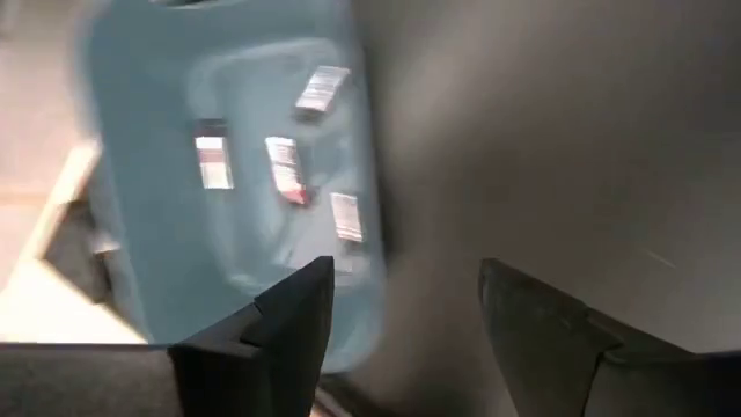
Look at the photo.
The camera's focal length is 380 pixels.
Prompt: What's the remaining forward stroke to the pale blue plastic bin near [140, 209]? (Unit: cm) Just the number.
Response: 12.4

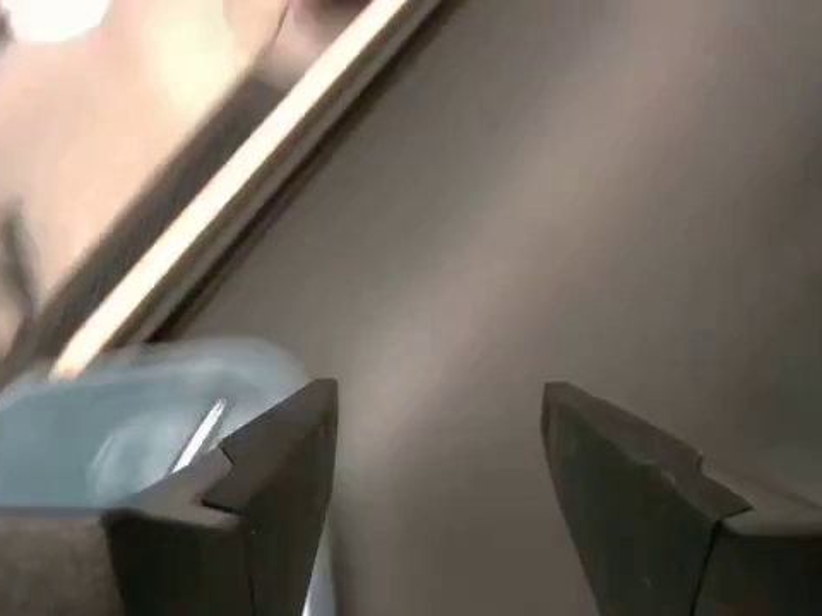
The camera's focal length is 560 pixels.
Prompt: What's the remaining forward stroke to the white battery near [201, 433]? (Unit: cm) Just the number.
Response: 17.6

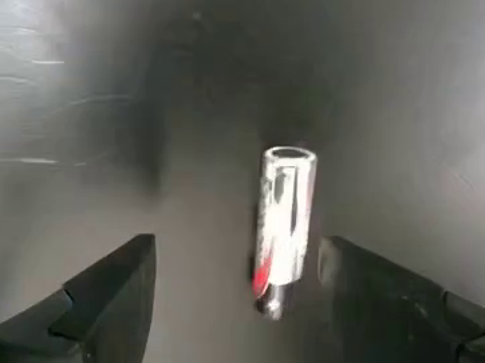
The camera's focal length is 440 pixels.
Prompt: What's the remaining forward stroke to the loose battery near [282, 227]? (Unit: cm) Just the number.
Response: 2.2

